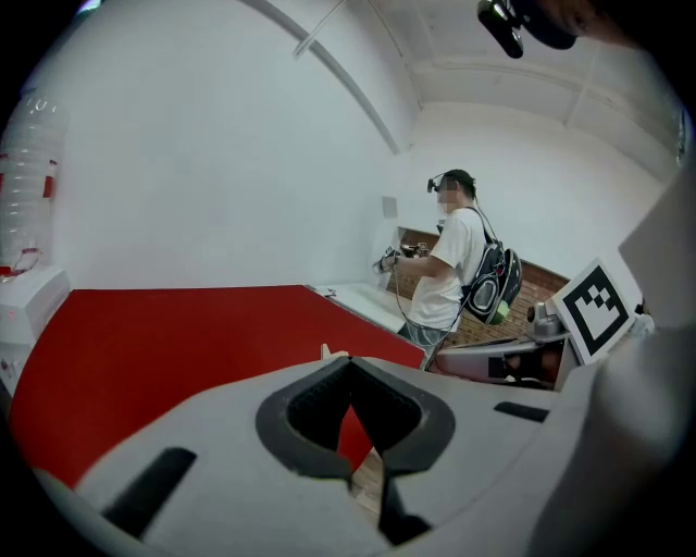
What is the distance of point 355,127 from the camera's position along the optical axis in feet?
3.138

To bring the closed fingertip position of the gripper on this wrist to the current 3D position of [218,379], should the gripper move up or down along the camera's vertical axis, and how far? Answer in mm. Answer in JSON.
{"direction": "down", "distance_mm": 170}

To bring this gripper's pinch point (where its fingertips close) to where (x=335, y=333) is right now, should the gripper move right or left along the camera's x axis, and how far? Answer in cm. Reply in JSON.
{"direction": "left", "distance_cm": 6.8}

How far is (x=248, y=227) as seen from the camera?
2.214 ft

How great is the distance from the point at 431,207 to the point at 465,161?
70.2 cm

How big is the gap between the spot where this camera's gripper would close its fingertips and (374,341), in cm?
59.6

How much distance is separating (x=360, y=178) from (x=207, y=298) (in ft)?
4.209

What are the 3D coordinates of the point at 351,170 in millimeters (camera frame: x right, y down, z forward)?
(9, -805, 1089)

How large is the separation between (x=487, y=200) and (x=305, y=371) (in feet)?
6.601

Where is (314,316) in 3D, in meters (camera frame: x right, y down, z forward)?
(-0.161, 0.169, 0.719)

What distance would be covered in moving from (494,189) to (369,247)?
1.455 meters

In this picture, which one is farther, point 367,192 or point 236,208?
point 367,192

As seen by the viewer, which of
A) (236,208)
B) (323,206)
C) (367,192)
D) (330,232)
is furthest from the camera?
(367,192)

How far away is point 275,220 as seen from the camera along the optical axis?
30.62 inches

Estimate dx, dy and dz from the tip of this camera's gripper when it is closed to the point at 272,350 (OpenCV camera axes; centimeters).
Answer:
(-23.5, 15.7, 31.8)

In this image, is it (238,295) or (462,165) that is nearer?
(238,295)

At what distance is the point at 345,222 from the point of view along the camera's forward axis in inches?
48.45

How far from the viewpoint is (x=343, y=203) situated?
3.743 feet

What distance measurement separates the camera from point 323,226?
3.487ft

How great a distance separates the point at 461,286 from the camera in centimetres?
85.9

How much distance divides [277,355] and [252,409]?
44.5 centimetres

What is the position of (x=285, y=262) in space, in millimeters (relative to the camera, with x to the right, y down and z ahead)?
(-378, -92, 913)

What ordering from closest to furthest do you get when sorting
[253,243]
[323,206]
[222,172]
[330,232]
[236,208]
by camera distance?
[222,172] < [236,208] < [253,243] < [323,206] < [330,232]

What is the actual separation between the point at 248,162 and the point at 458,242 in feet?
3.521

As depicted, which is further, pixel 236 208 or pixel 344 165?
pixel 344 165

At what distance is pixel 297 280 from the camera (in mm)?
1029

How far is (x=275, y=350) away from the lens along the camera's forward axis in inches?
17.10
